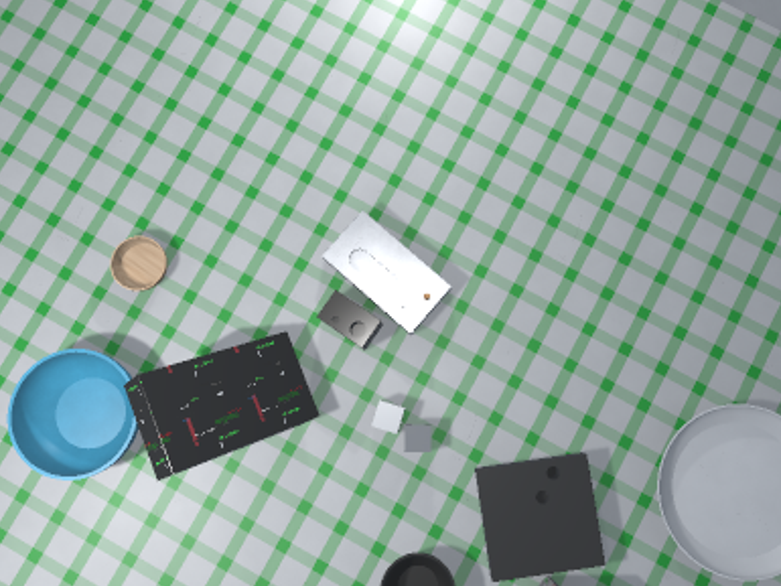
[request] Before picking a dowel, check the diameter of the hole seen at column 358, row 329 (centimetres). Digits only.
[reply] 1.8
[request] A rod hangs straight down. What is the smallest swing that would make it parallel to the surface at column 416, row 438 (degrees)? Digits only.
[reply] 90
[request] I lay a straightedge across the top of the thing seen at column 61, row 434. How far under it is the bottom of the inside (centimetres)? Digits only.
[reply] 4.9
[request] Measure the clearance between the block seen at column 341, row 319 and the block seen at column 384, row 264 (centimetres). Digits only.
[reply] 1.2
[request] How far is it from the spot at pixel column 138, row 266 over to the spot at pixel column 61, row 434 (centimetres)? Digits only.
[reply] 20.8
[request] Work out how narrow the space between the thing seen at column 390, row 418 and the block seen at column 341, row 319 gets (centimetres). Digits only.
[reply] 6.0
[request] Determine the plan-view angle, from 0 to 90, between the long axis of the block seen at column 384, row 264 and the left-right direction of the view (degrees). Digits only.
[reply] 41
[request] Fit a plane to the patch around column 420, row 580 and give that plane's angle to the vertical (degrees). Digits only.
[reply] 89
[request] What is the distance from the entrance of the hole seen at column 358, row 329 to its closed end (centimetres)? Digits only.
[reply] 2.4
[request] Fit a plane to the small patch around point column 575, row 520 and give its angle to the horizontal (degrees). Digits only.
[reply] 0
